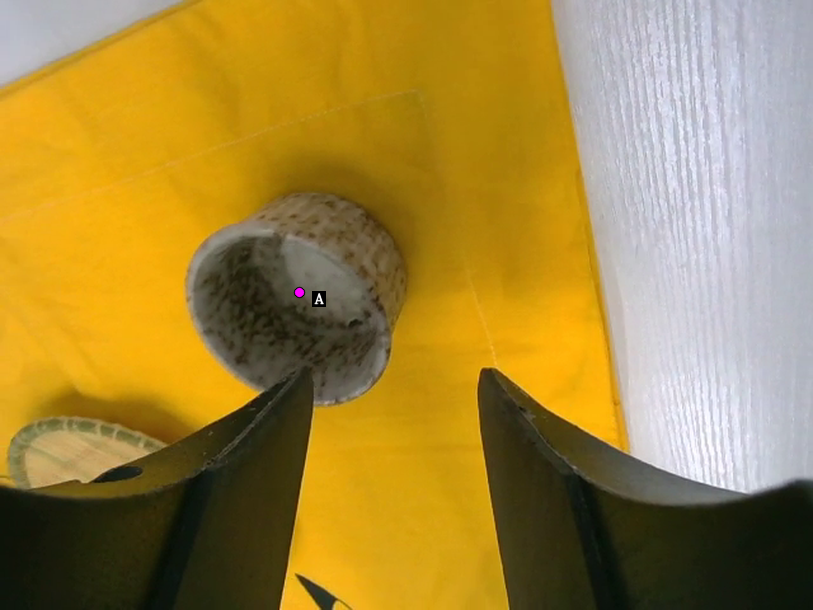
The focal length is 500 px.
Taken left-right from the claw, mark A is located 39 millimeters left.
